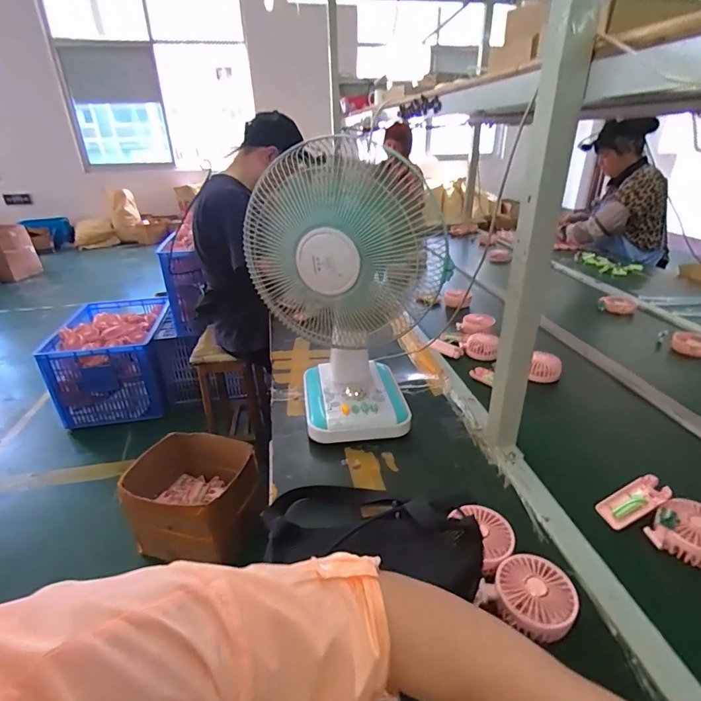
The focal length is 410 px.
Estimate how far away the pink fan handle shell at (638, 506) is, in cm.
61.6
